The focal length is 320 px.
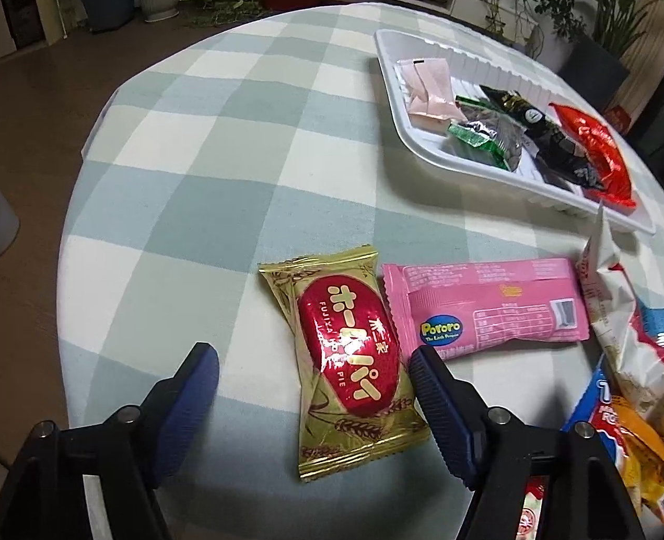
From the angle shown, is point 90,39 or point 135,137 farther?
point 90,39

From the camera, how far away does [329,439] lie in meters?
0.11

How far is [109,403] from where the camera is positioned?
0.11m

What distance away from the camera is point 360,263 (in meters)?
0.15

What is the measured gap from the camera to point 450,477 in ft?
0.39

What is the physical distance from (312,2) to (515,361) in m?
2.38

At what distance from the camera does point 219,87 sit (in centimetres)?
22.8

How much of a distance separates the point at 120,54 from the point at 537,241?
82.45 inches

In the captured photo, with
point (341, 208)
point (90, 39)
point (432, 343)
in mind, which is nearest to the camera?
point (432, 343)

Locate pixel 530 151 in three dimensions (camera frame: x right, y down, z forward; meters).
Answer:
(0.187, -0.109, 0.246)

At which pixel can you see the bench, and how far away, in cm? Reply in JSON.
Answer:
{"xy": [219, 150], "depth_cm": 19.1}

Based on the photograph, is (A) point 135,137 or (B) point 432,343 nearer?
(B) point 432,343

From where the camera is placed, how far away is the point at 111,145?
181 mm

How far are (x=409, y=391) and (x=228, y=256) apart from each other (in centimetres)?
10.6

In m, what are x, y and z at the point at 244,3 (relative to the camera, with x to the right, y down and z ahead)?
(-0.527, -1.702, 1.482)

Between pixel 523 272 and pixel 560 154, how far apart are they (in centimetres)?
14.5

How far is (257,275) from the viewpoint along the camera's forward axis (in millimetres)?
153

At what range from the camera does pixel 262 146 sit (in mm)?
197
